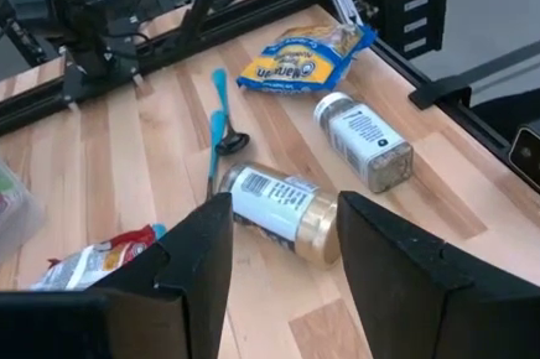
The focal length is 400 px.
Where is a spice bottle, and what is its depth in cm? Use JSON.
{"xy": [370, 145], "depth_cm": 36.1}
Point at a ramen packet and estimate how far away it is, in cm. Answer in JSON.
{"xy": [302, 64], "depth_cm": 47.0}
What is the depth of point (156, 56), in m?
0.630
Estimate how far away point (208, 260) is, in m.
0.071
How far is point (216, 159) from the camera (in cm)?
45.6
